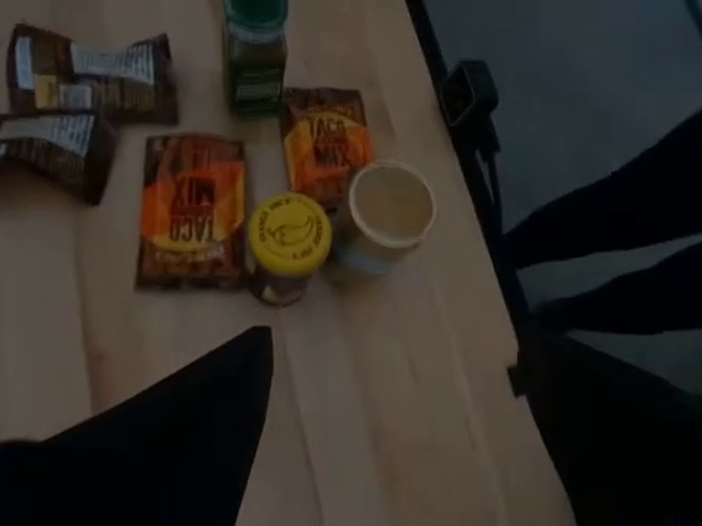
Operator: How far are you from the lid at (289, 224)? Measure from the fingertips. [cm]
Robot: About 18.1 centimeters
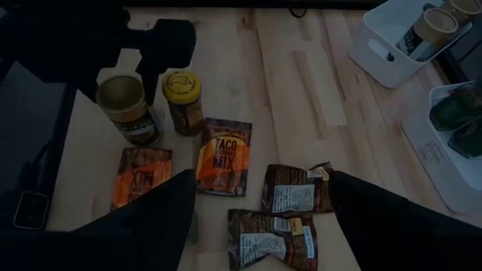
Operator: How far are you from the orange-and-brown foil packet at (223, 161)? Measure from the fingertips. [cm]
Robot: About 26.7 centimeters
